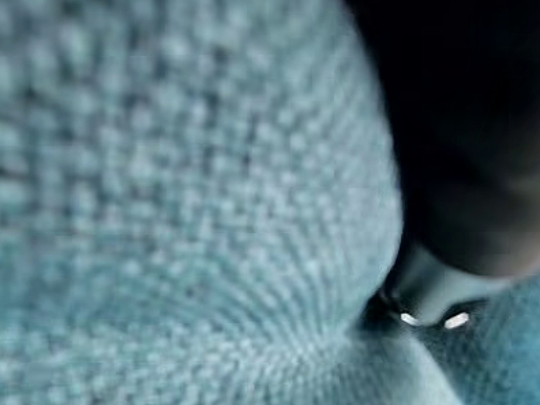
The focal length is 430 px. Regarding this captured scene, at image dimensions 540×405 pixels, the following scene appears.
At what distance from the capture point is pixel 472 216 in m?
0.068

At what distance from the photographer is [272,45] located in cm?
5.4

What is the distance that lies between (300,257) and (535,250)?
1.73 inches

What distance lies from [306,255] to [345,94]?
0.024 m

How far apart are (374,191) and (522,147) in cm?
2.3

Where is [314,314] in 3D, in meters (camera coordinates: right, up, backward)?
(0.007, -0.018, -0.068)

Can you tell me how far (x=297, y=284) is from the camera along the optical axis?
0.210 ft

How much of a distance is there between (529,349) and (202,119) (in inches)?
2.96

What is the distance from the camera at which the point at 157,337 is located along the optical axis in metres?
0.059

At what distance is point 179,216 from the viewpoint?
5.5cm

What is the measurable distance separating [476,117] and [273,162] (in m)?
0.030

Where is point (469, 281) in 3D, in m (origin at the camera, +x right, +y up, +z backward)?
(0.038, -0.015, -0.075)

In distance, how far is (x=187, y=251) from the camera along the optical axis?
0.056 m

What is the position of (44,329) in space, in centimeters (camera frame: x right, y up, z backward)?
(-2.7, -1.5, -5.6)

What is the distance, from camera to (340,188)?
6.2 cm

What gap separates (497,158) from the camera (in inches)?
2.37

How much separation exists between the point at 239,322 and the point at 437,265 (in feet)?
0.128

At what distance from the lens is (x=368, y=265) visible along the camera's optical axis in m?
0.071
